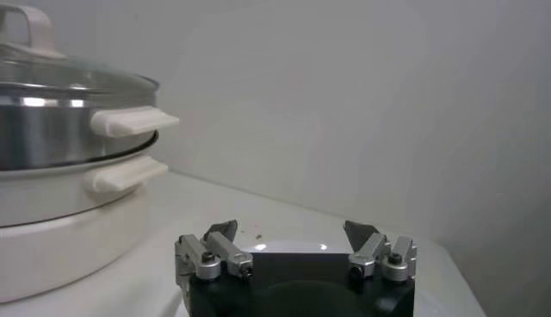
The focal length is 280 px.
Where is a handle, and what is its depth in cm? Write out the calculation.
Pixel: (115, 177)
Endpoints: (85, 185), (163, 164)
Size in pixels = sqrt((163 - 85)^2 + (185 - 164)^2) = 81 px
True size ≈ 8.8 cm
Depth = focal length * true size / size in pixels = 280 * 8.8 / 81 = 30.4 cm
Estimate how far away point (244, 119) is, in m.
0.591
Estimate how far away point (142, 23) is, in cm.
59.6
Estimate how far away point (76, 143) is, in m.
0.263
